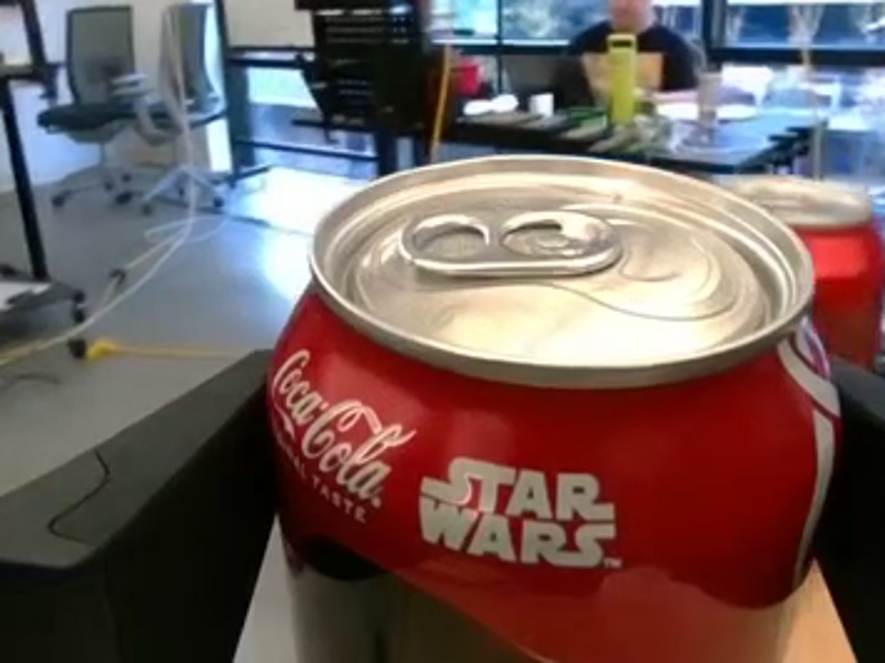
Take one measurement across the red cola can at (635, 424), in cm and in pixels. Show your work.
Actual span ≈ 5.7 cm
Edge pixels: (272, 424), (838, 424)
Span in the image = 838 - 272 = 566 px
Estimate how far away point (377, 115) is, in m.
2.471
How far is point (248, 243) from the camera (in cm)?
393.0
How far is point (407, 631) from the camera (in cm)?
7.9
